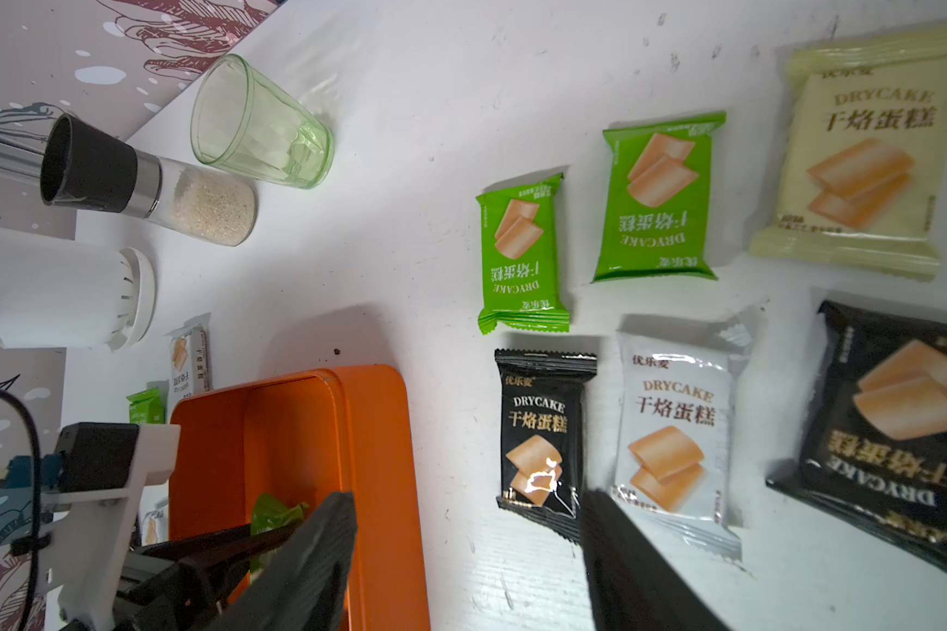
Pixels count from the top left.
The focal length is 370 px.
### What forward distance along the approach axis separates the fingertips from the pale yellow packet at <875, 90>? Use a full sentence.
Counting only the direction the gripper points, the pale yellow packet at <875, 90> is ahead of the jaw tips by 9.9 cm.

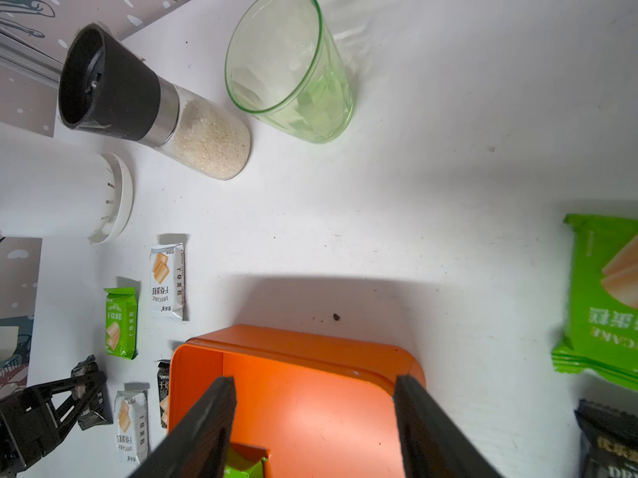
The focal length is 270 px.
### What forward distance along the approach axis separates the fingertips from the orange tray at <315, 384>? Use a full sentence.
Counting only the direction the gripper points, the orange tray at <315, 384> is ahead of the jaw tips by 8.0 cm.

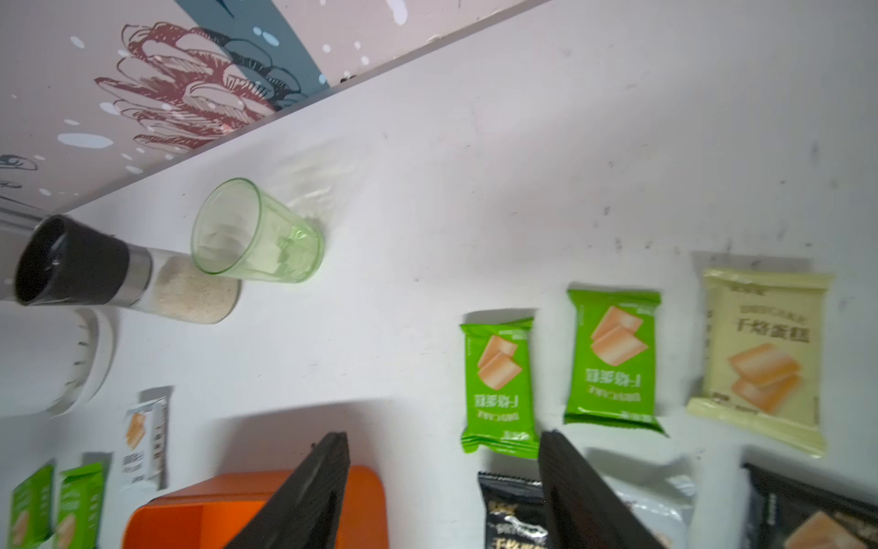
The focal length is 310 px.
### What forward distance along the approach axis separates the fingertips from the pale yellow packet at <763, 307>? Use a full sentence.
Counting only the direction the gripper points, the pale yellow packet at <763, 307> is ahead of the jaw tips by 8.0 cm.

